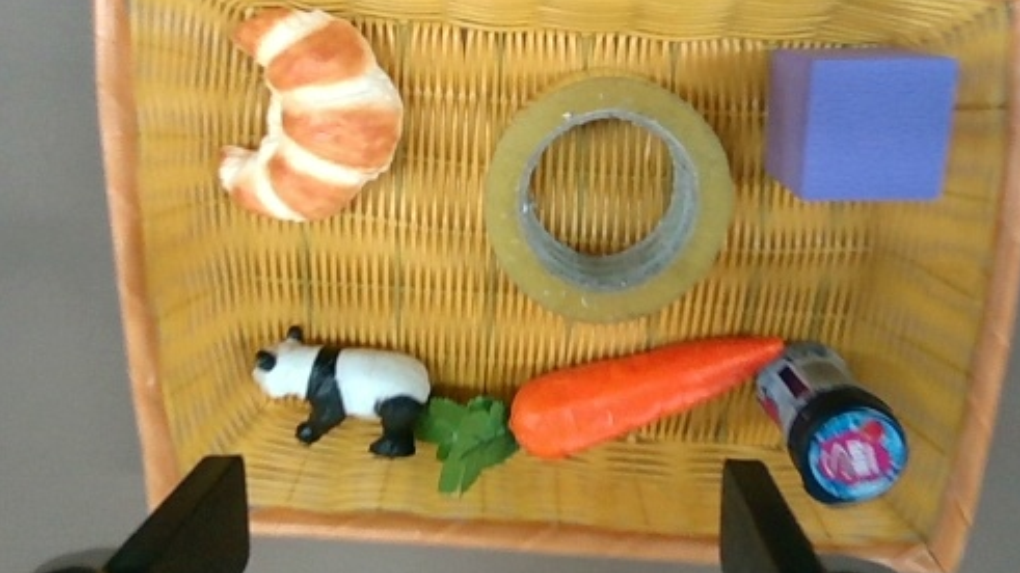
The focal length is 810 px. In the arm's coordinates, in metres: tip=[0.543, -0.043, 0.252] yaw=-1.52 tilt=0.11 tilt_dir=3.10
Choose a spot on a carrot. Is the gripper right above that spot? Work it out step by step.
Carrot: pixel (572, 410)
Where the gripper would land: (515, 248)
Offset right in the picture ~ 0.026 m
Offset up in the picture ~ -0.088 m
Picture right, in the arm's axes = (cos(yaw), sin(yaw)) = (cos(-1.52), sin(-1.52)) = (0.051, -0.999)
Picture up, in the arm's axes = (-sin(yaw), cos(yaw)) = (0.999, 0.051)
Move = offset right * picture right + offset up * picture up = 0.026 * (0.051, -0.999) + (-0.088) * (0.999, 0.051) = (-0.087, -0.030) m
Goal = tip + move = (0.543, -0.043) + (-0.087, -0.030) = (0.456, -0.073) m
Length of the move = sqrt((-0.087)**2 + (-0.030)**2) = 0.092 m
Lined up (within 0.02 m)? 0.092 >= 0.02, so no
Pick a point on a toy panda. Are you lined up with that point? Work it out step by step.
Toy panda: pixel (345, 380)
Where the gripper would land: (515, 248)
Offset right in the picture ~ -0.087 m
Offset up in the picture ~ -0.072 m
Picture right, in the arm's axes = (cos(yaw), sin(yaw)) = (cos(-1.52), sin(-1.52)) = (0.051, -0.999)
Picture up, in the arm's axes = (-sin(yaw), cos(yaw)) = (0.999, 0.051)
Move = offset right * picture right + offset up * picture up = -0.087 * (0.051, -0.999) + (-0.072) * (0.999, 0.051) = (-0.076, 0.083) m
Goal = tip + move = (0.543, -0.043) + (-0.076, 0.083) = (0.467, 0.040) m
Length of the move = sqrt((-0.076)**2 + 0.083**2) = 0.113 m
Lined up (within 0.02 m)? 0.113 >= 0.02, so no
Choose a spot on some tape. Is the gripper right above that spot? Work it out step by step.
Tape: pixel (626, 285)
Where the gripper would land: (515, 248)
Offset right in the picture ~ 0.050 m
Offset up in the picture ~ -0.019 m
Picture right, in the arm's axes = (cos(yaw), sin(yaw)) = (cos(-1.52), sin(-1.52)) = (0.051, -0.999)
Picture up, in the arm's axes = (-sin(yaw), cos(yaw)) = (0.999, 0.051)
Move = offset right * picture right + offset up * picture up = 0.050 * (0.051, -0.999) + (-0.019) * (0.999, 0.051) = (-0.016, -0.051) m
Goal = tip + move = (0.543, -0.043) + (-0.016, -0.051) = (0.527, -0.094) m
Length of the move = sqrt((-0.016)**2 + (-0.051)**2) = 0.053 m
Lined up (within 0.02 m)? 0.053 >= 0.02, so no
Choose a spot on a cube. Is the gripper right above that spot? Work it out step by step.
Cube: pixel (856, 115)
Where the gripper would land: (515, 248)
Offset right in the picture ~ 0.144 m
Offset up in the picture ~ 0.060 m
Picture right, in the arm's axes = (cos(yaw), sin(yaw)) = (cos(-1.52), sin(-1.52)) = (0.051, -0.999)
Picture up, in the arm's axes = (-sin(yaw), cos(yaw)) = (0.999, 0.051)
Move = offset right * picture right + offset up * picture up = 0.144 * (0.051, -0.999) + 0.060 * (0.999, 0.051) = (0.067, -0.141) m
Goal = tip + move = (0.543, -0.043) + (0.067, -0.141) = (0.610, -0.184) m
Length of the move = sqrt(0.067**2 + (-0.141)**2) = 0.156 m
Lined up (within 0.02 m)? 0.156 >= 0.02, so no
